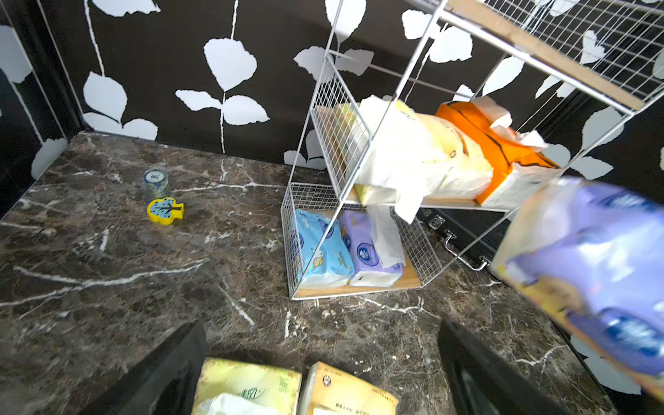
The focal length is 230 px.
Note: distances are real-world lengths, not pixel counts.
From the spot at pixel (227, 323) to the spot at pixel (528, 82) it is 86.8 cm.
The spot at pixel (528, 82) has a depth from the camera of 61.3 cm.
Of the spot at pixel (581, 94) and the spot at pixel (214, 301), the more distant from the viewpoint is the spot at pixel (581, 94).
